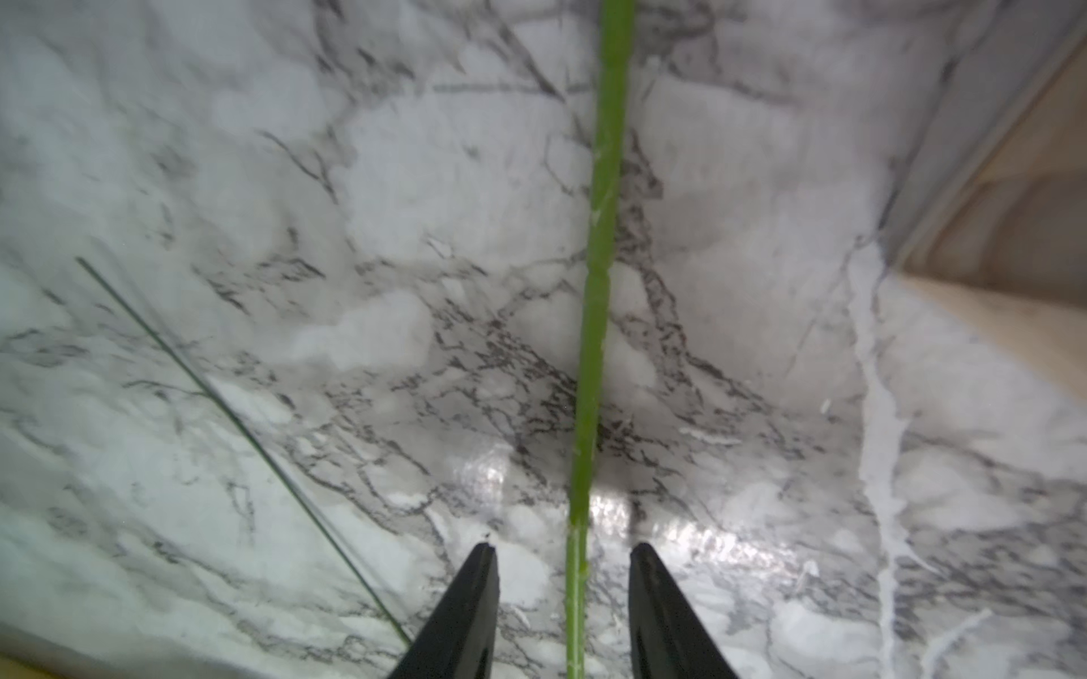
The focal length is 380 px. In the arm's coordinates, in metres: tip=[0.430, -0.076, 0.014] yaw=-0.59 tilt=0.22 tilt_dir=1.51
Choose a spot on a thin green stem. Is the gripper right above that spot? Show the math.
Thin green stem: pixel (319, 519)
Where the gripper would land: (558, 541)
Gap right in the picture ~ -0.070 m
Gap up in the picture ~ -0.001 m
Picture right, in the arm's axes = (cos(yaw), sin(yaw)) = (cos(-0.59), sin(-0.59)) = (0.831, -0.556)
Picture up, in the arm's axes = (-sin(yaw), cos(yaw)) = (0.556, 0.831)
Move = gap right * picture right + gap up * picture up = -0.070 * (0.831, -0.556) + (-0.001) * (0.556, 0.831) = (-0.059, 0.038) m
New position = tip + move = (0.430, -0.076) + (-0.059, 0.038) = (0.371, -0.038) m
Distance to move = sqrt((-0.059)**2 + 0.038**2) = 0.070 m
Lined up (within 0.02 m)? 0.070 >= 0.02, so no
